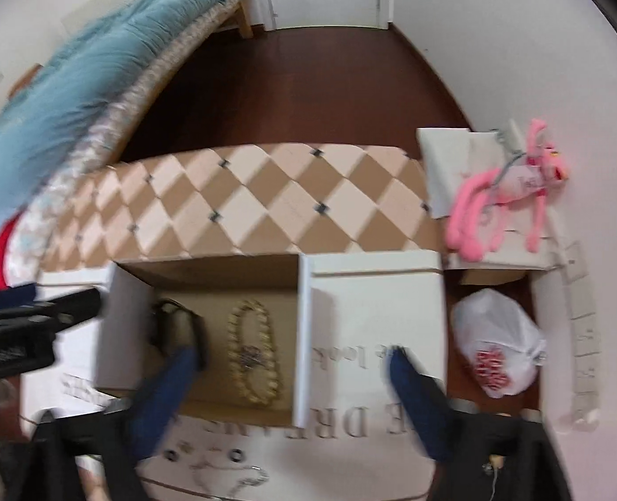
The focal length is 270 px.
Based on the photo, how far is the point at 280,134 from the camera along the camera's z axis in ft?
3.26

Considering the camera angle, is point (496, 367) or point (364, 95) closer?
point (496, 367)

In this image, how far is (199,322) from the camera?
240mm

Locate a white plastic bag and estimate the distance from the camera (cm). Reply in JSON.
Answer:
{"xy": [496, 341], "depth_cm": 47.9}

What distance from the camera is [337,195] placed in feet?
0.98

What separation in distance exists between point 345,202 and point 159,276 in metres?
0.21

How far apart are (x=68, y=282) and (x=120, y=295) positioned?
183 millimetres

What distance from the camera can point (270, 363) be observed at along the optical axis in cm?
22.0

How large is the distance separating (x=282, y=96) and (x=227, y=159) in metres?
0.98

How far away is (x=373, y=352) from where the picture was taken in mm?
226

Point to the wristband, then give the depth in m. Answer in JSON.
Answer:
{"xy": [178, 328], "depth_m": 0.241}

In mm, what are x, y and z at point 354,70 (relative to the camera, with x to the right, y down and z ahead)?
(260, -966, 1211)

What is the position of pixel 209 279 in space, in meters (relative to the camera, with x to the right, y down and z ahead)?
(-0.090, 0.025, 0.236)

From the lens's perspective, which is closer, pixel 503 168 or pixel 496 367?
pixel 496 367

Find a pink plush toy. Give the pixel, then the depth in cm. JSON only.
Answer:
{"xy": [507, 192], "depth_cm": 53.8}

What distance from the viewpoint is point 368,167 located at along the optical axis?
314 millimetres

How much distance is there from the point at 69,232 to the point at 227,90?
1.18m

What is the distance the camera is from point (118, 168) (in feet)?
1.17

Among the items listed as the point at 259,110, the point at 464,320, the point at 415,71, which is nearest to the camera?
the point at 464,320

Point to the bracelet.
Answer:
(254,357)

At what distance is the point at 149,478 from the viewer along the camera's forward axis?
0.17 m
